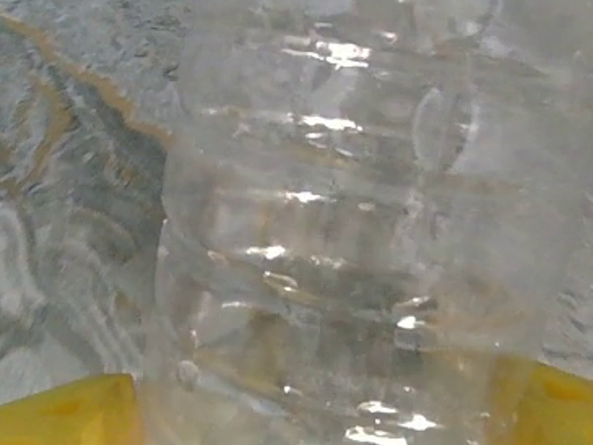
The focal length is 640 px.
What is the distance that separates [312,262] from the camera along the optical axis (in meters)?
0.13

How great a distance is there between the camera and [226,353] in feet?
0.43

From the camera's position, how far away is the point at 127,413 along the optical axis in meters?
0.09

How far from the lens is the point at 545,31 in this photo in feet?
0.40

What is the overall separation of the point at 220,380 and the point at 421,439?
0.134 feet

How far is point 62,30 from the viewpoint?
13.0 cm

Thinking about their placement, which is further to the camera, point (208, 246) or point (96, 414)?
point (208, 246)

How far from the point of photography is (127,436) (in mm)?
91

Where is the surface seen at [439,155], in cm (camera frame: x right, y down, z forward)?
(2.8, -1.3, 12.3)

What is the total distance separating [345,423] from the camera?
125 millimetres

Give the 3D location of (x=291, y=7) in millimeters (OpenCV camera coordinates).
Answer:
(-1, -43, 123)

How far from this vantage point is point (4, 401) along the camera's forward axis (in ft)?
0.46

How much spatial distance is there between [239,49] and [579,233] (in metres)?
0.08

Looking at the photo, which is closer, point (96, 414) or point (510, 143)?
point (96, 414)

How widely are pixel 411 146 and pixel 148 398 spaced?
75 mm

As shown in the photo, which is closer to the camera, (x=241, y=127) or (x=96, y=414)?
(x=96, y=414)

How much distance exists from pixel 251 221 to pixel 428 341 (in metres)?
0.04

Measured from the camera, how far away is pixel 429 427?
0.13 m

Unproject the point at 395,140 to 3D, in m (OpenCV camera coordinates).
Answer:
(0.019, -0.016, 0.123)

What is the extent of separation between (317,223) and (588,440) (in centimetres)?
6.6

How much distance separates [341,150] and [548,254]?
0.151 feet
